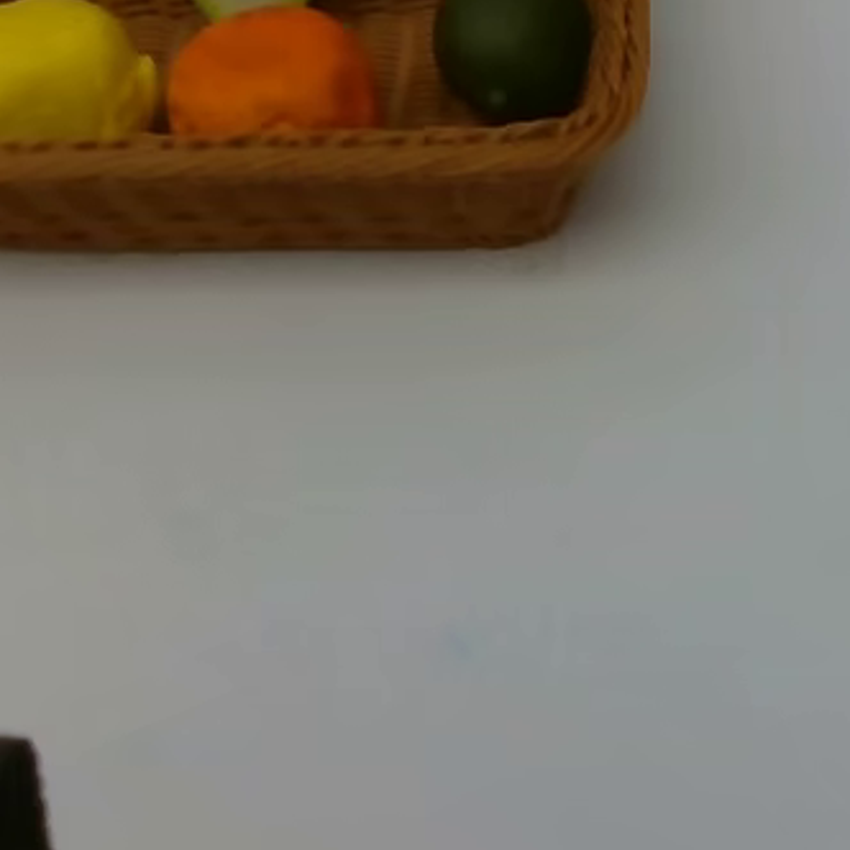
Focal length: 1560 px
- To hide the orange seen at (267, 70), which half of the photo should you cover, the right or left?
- left
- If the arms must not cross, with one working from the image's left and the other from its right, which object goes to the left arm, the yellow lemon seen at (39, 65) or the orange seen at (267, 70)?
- the yellow lemon
